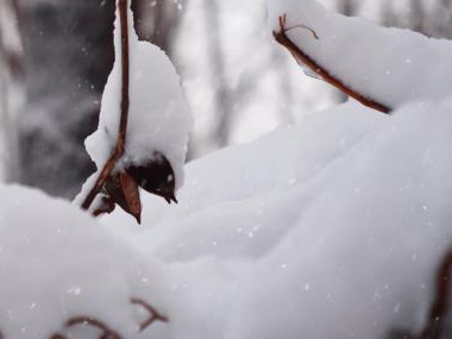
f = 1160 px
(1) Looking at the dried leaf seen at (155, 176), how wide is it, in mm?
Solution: 17 mm wide.
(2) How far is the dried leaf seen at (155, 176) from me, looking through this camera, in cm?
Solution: Its depth is about 55.3 cm.
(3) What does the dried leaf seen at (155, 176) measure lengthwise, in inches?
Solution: 1.1 in.
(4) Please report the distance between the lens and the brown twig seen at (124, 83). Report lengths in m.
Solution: Somewhere near 0.545 m.
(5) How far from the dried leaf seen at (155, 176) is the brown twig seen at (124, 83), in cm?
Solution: About 4.7 cm.
